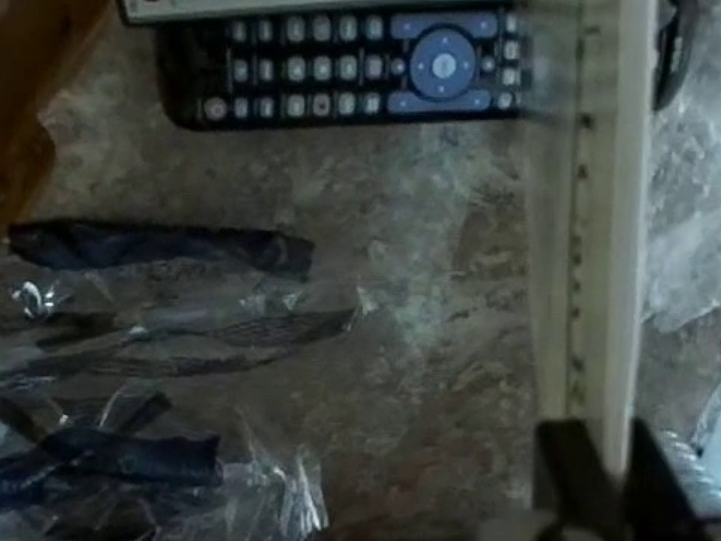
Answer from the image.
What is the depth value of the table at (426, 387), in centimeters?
It's 52.2 centimeters away.

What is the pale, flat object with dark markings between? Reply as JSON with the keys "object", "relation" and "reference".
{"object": "pale flat object", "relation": "between", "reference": "gripper fingers"}

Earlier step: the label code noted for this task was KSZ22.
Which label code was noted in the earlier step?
The code was KSZ22.

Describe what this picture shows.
A gripper holds a pale, flat object with dark markings along it above a mottled surface with many small items and clear plastic on it.

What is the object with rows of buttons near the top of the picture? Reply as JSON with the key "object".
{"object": "remote control"}

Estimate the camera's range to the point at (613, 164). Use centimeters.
Roughly 15.6 centimeters from the viewpoint.

